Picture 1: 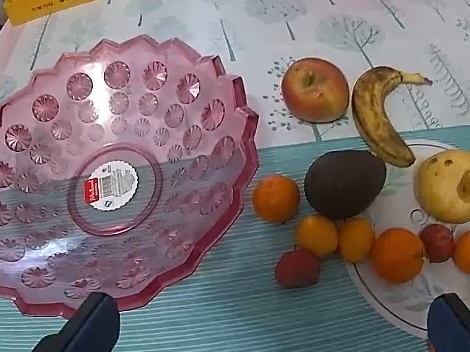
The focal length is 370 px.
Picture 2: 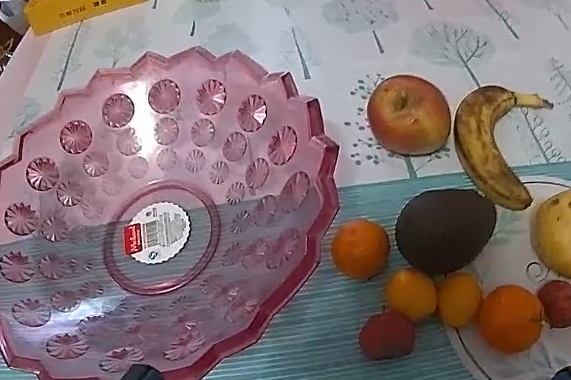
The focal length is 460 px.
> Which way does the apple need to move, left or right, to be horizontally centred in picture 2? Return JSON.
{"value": "left"}
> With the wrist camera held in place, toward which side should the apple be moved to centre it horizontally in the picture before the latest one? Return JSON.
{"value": "left"}
